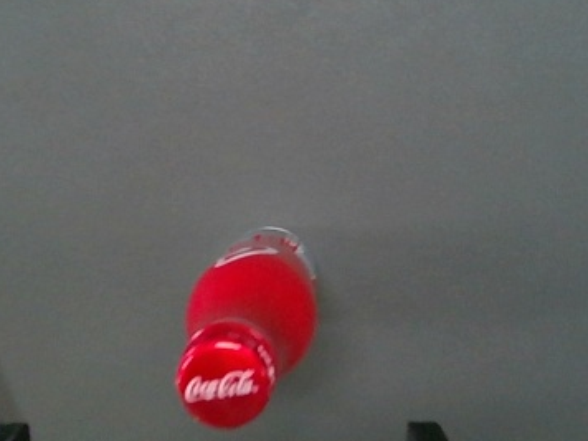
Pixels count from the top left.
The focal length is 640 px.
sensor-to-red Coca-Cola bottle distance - 21.4 centimetres.
